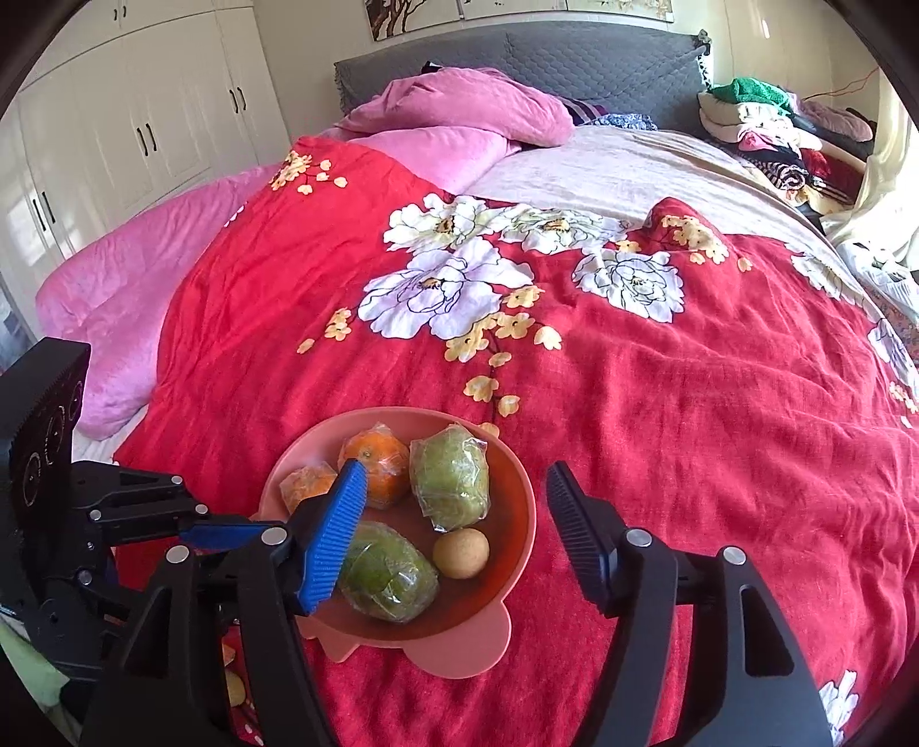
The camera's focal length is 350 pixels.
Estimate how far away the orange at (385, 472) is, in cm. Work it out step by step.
Physical size ≈ 4.3 cm
Opposite edges: (355, 435), (404, 496)
Size in pixels = √((404 − 355)² + (496 − 435)²) = 78 px
Depth = focal length × physical size / size in pixels = 350 × 4.3 / 78 = 19.3 cm
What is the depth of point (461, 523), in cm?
15.6
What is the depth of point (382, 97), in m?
0.70
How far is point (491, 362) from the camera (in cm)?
23.7
